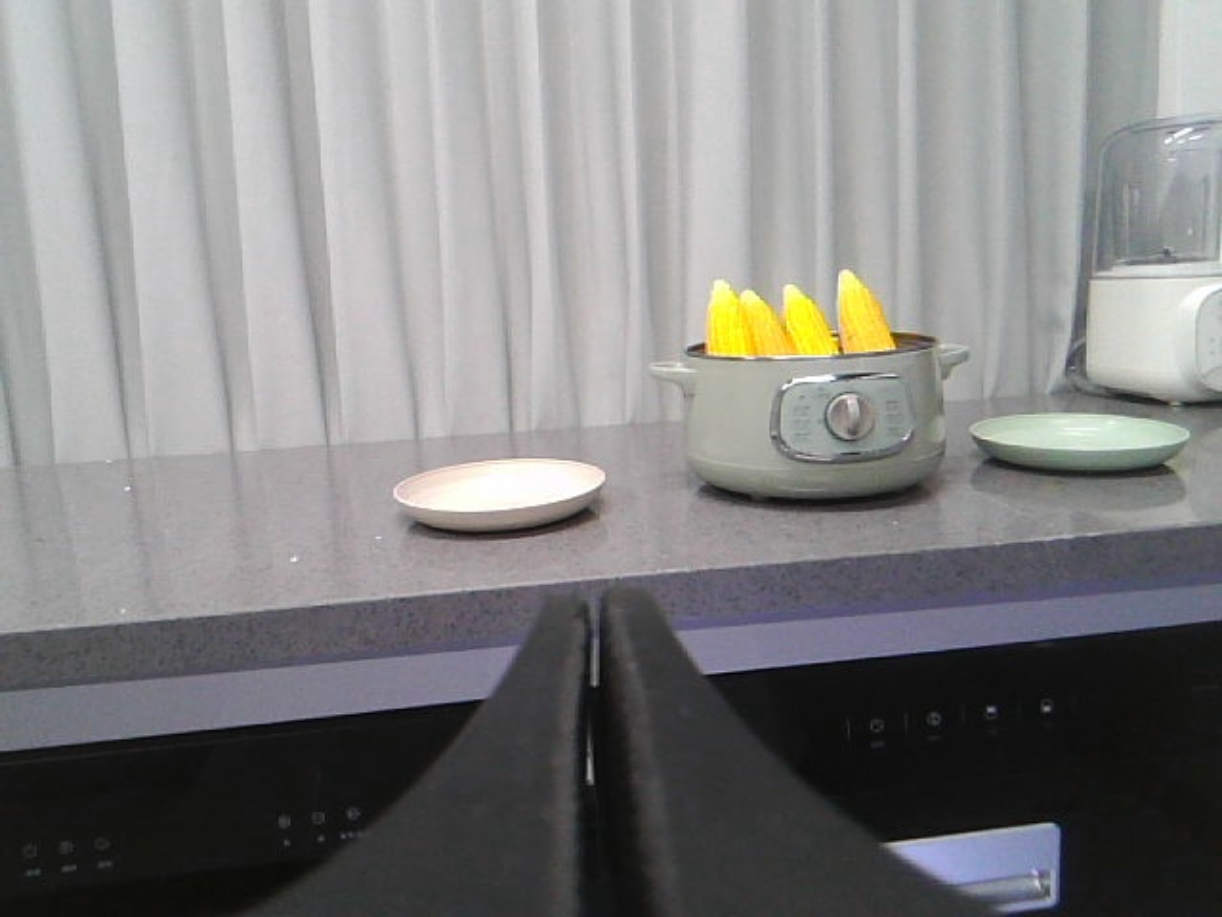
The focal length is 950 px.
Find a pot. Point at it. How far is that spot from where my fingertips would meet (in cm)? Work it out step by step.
Where the fingertips would meet: at (589, 658), depth ≈ 12.0 cm
Pot: at (846, 425), depth ≈ 78.9 cm
Ahead = object depth - fingertip depth = 78.9 - 12.0 = 66.9 cm
Right of the fingertips ≈ 21.5 cm
Down from the fingertips ≈ -2.7 cm
Straight-line distance = √(ahead² + right² + down²) = √(66.9² + 21.5² + (-2.7)²) = 70.3 cm
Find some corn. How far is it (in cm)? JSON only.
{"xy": [860, 314], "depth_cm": 94.2}
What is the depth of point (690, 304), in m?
1.301
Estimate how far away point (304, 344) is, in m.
1.260
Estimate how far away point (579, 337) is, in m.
1.295
